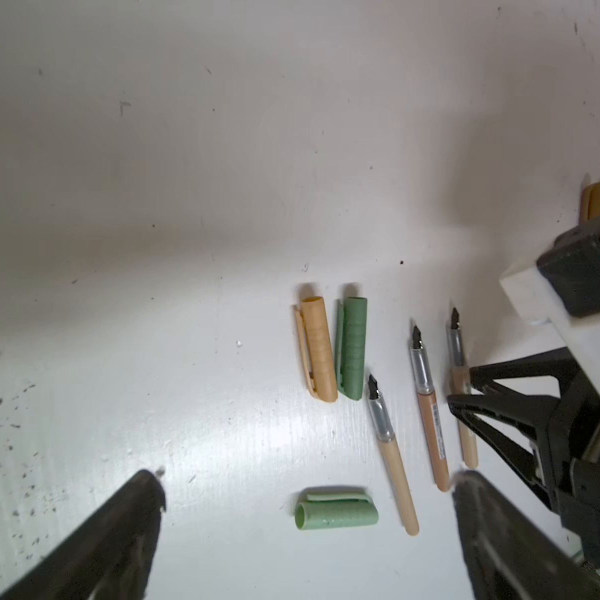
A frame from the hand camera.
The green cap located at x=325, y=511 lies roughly 126 millimeters from the fingertips.
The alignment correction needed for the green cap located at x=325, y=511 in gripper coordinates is 11 millimeters to the right and 108 millimeters down.
